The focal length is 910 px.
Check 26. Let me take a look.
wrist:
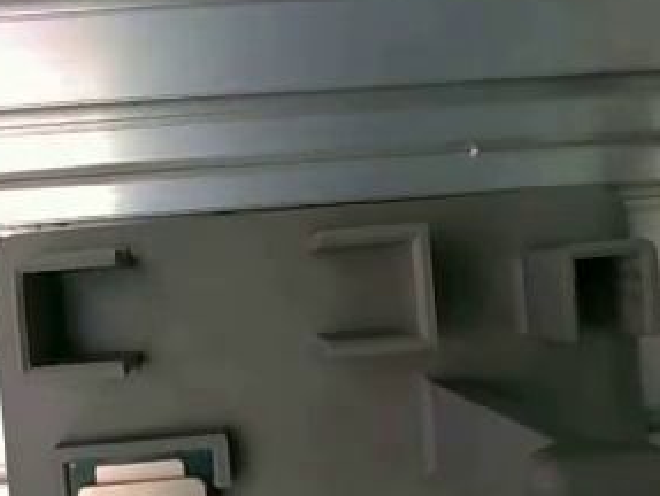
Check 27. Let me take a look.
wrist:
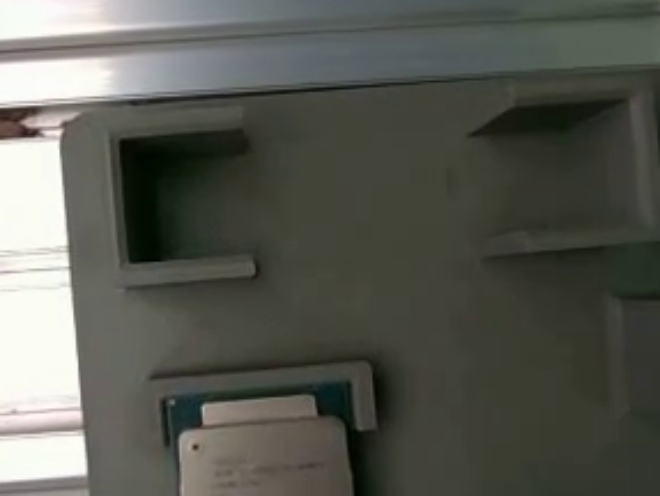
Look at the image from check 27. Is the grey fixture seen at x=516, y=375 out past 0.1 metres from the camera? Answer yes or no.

Yes.

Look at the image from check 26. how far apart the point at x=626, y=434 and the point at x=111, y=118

About 0.209 metres.

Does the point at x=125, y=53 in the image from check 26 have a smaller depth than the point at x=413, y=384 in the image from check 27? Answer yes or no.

No.

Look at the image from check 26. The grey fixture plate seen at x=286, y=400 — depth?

About 0.306 metres.

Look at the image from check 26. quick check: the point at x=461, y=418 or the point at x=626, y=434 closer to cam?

The point at x=461, y=418.

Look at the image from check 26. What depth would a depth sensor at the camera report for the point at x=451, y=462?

About 0.289 metres.

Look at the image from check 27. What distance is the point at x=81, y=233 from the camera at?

About 0.236 metres.

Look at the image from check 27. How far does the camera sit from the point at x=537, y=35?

About 0.256 metres.

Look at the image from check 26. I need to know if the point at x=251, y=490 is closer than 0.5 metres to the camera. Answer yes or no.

Yes.

